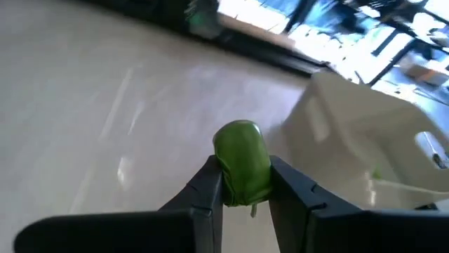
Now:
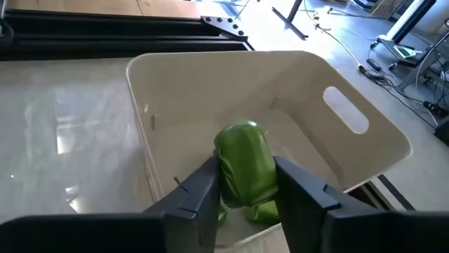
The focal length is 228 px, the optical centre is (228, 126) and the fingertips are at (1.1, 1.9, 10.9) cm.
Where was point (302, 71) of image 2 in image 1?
[400, 116]
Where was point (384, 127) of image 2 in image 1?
out of view
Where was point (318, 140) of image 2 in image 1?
[399, 169]
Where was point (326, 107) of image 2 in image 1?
[414, 146]
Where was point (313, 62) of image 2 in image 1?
[414, 112]
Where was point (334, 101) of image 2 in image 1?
[423, 144]
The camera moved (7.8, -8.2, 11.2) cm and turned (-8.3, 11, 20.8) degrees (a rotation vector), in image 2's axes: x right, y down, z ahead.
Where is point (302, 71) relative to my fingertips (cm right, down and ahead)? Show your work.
Same point in image 1: (400, 116)
Lens distortion: small
With the camera's turn undone = (400, 116) rotated by (8.3, -11, -20.8) degrees = (326, 37)
Shift in y = 37 - 71 = -34 px
Pixels from centre = 37 - 126 = -89 px
Depth = (focal length × move down - pixels from centre × move ahead) / shift = (228 × (-8.2) - (-89) × 11.2) / (-34) = (-1869.6 - (-996.8)) / (-34) = -872.8 / (-34) = 25.7 cm
Right of the camera = (x - centre x) × depth / focal length = (302 - 228) × 25.7 / 228 = 8.3 cm
Down from the camera = (y - centre y) × depth / focal length = (71 - 126) × 25.7 / 228 = -6.2 cm
Offset = (right, down, depth) - fingertips = (8.3, -6.2, 25.7) - (1.1, 1.9, 10.9) = (7.2, -8.1, 14.8) cm
Would closing now pinch that exact spot? no
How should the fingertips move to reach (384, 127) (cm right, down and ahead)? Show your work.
Same point in image 1: out of view, so can't triangulate
Depth ≈ 19.3 cm
Right of the camera ≈ 13.4 cm
Down from the camera ≈ 0.1 cm
Offset = (right, down, depth) - fingertips = (13.4, 0.1, 19.3) - (1.1, 1.9, 10.9) = (12.3, -1.8, 8.4) cm
Would closing now pinch that exact spot? no
